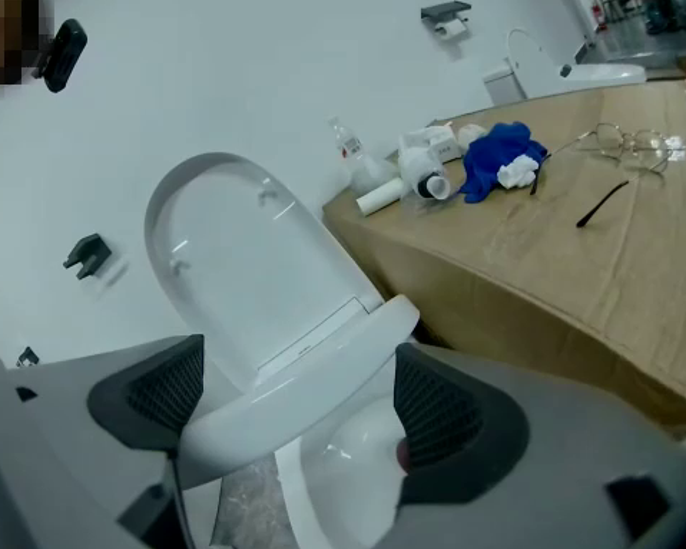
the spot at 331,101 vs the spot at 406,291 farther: the spot at 331,101
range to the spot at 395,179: 42.0 cm
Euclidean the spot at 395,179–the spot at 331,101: 41.9 cm
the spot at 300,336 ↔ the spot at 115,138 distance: 87.1 cm
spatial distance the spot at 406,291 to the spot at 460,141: 32.5 cm
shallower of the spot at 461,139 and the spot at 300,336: the spot at 461,139
